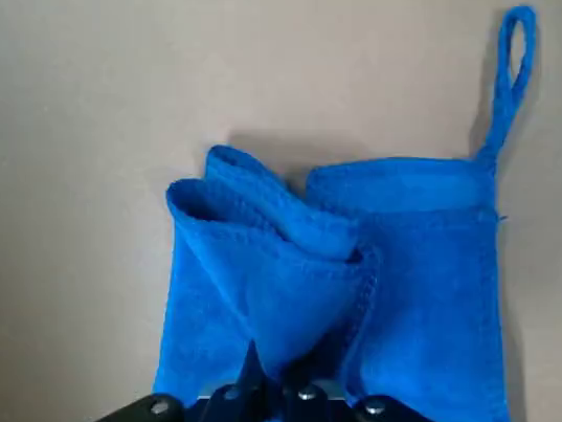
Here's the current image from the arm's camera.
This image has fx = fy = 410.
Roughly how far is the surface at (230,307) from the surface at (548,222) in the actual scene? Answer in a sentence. distance from the surface at (230,307) to the surface at (548,222) is roughly 0.123m
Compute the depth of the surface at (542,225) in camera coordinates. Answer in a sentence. From the look of it, the surface at (542,225) is 0.140m from the camera.
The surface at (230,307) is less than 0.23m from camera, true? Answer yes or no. yes
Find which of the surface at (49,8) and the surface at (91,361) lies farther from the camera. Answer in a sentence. When the surface at (49,8) and the surface at (91,361) are compared by camera distance, the farther is the surface at (91,361).
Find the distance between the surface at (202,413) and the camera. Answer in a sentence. Relative to the camera, the surface at (202,413) sits at a depth of 0.103m.
